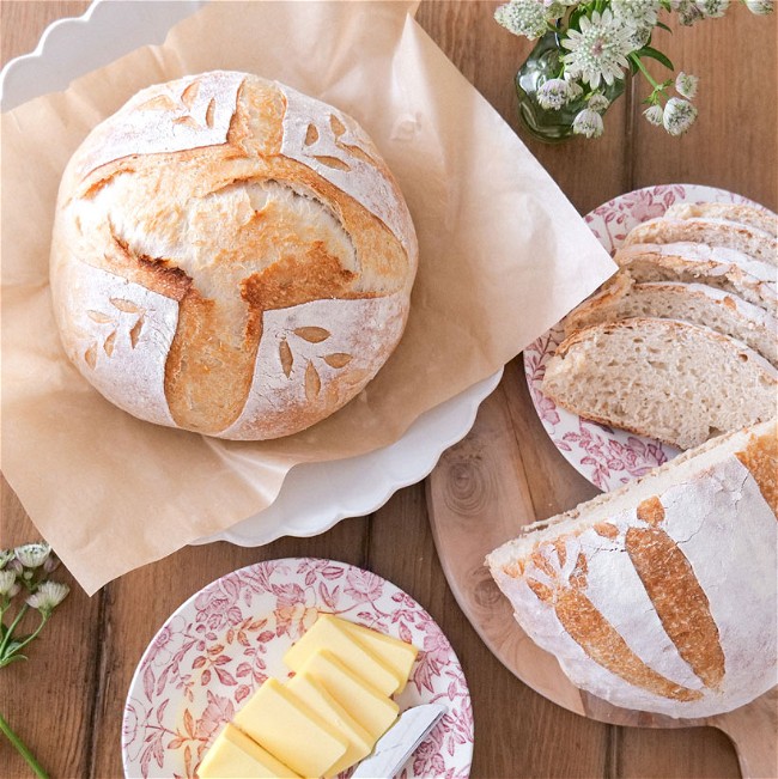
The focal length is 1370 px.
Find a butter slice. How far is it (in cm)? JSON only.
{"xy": [344, 652], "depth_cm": 73.2}
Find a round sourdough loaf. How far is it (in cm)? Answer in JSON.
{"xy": [231, 257], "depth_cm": 65.3}
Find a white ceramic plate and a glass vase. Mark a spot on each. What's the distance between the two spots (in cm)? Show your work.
White ceramic plate: pixel (582, 433), depth ≈ 74.4 cm
Glass vase: pixel (536, 78), depth ≈ 73.4 cm
Gap in the image plane ≈ 19.3 cm
Depth gap = 74.4 − 73.4 = 1.0 cm
Straight-line distance = √(gap in the image plane² + depth gap²) = √(19.3² + 1.0²) = 19.3 cm
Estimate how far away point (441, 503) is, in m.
0.745
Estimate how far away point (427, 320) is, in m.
0.733
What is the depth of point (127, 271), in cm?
65.1
